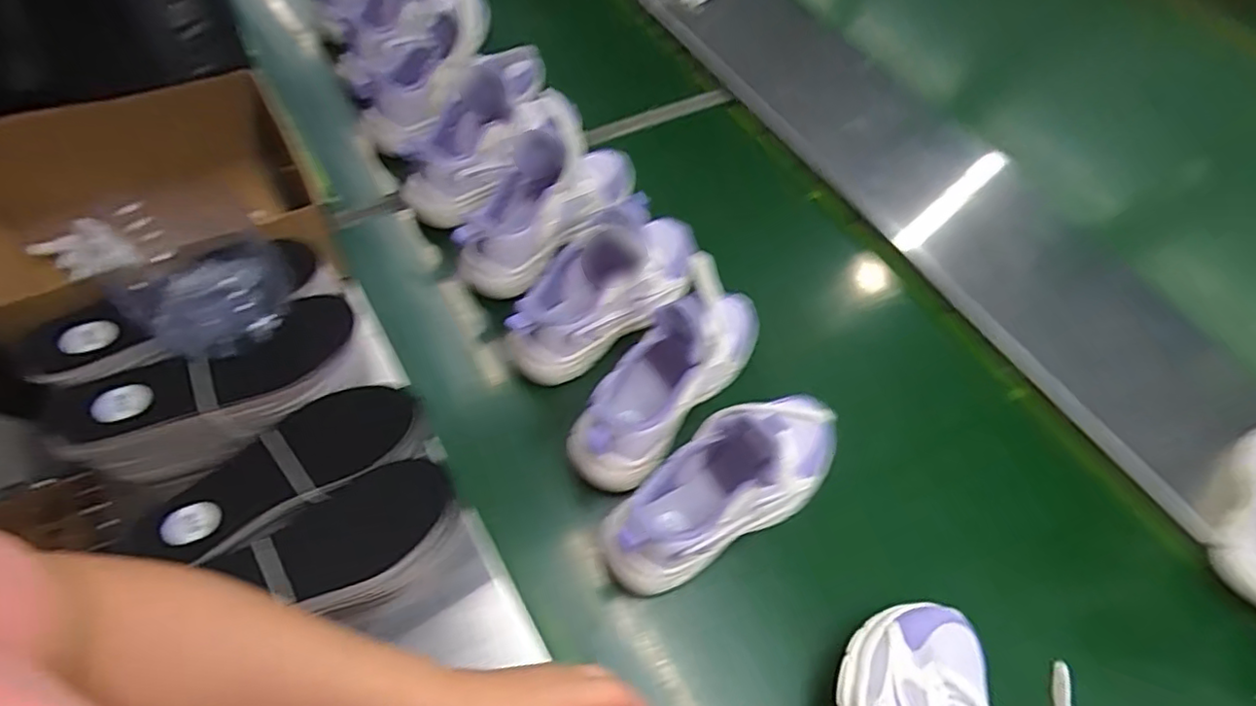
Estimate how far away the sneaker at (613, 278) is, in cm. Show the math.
Opposite edges: (516, 367), (686, 224)
Actual size across the view ≈ 21.8 cm
Size in the image = √((686 − 516)² + (367 − 224)²) = 222 px
Focal length ≈ 630 px
Depth = focal length × actual size ÷ size in the image = 630 × 21.8 ÷ 222 = 61.9 cm
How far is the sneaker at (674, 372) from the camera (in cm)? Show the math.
Opposite edges: (738, 293), (596, 488)
Actual size across the view ≈ 21.9 cm
Size in the image = √((738 − 596)² + (488 − 293)²) = 241 px
Depth = focal length × actual size ÷ size in the image = 630 × 21.9 ÷ 241 = 57.2 cm
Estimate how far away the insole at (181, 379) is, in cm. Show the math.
Opposite edges: (46, 433), (355, 316)
Actual size across the view ≈ 24.6 cm
Size in the image = √((355 − 46)² + (433 − 316)²) = 330 px
Depth = focal length × actual size ÷ size in the image = 630 × 24.6 ÷ 330 = 47.0 cm
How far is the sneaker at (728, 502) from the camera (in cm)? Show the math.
Opposite edges: (603, 560), (835, 415)
Actual size across the view ≈ 22.6 cm
Size in the image = √((835 − 603)² + (560 − 415)²) = 274 px
Depth = focal length × actual size ÷ size in the image = 630 × 22.6 ÷ 274 = 52.0 cm
